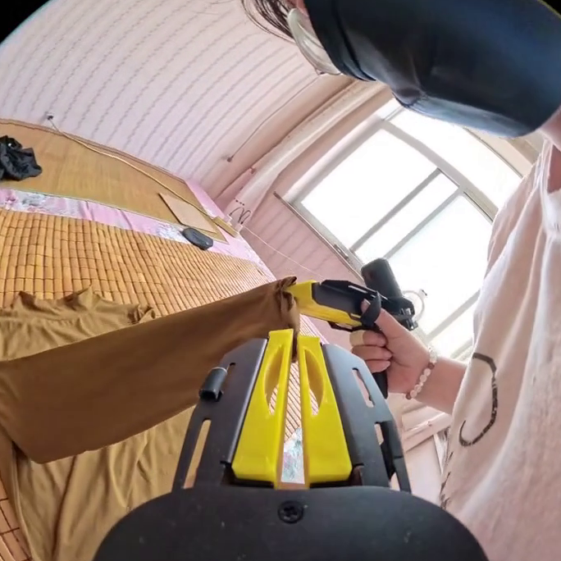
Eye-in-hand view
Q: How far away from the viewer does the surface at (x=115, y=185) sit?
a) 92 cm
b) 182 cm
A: a
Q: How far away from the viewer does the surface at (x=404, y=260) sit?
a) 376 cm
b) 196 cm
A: b
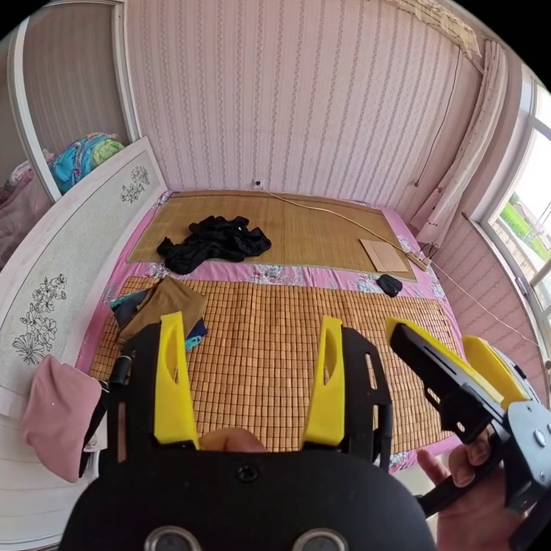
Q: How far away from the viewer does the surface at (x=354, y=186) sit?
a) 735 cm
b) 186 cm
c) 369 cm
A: b
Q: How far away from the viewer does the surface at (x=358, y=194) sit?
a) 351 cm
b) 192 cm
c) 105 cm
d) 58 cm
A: b
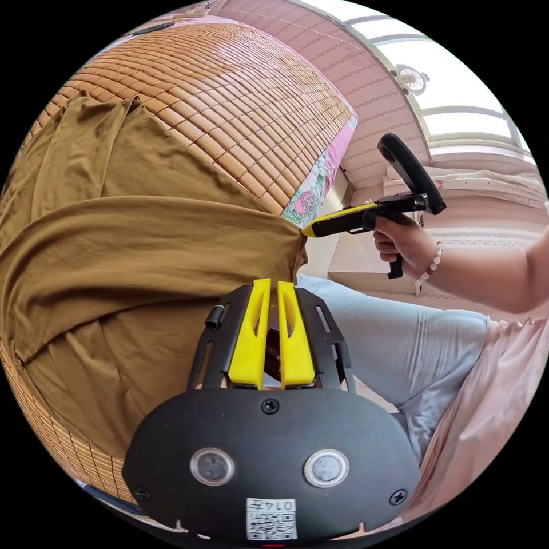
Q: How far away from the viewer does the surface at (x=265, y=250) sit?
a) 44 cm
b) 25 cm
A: b
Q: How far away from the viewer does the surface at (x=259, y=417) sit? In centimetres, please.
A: 4 cm
